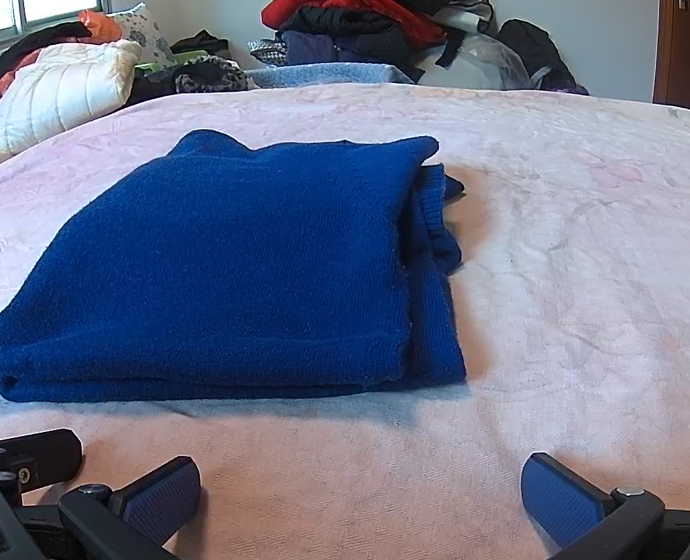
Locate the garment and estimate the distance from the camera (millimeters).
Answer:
(239, 270), 212 millimeters

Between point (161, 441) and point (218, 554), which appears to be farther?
point (161, 441)

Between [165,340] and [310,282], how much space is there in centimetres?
6.2

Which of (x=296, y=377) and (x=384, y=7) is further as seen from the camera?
(x=384, y=7)

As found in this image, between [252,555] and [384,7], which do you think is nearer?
[252,555]

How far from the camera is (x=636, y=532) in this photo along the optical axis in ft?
0.215

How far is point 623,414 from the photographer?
149 mm

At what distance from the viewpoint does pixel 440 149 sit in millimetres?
428

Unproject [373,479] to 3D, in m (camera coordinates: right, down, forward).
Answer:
(0.008, 0.059, 0.140)

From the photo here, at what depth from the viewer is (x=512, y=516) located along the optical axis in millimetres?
122

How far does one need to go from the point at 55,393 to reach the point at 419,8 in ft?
6.451

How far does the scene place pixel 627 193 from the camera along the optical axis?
1.074 feet

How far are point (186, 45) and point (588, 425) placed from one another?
293.4 cm

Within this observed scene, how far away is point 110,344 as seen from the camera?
178mm

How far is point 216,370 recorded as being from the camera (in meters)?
0.170

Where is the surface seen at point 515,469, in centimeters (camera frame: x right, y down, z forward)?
(5.1, 5.6, 13.6)

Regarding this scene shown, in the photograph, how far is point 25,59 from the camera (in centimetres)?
88.1

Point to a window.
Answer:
(10,3)

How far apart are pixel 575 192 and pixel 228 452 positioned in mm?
292
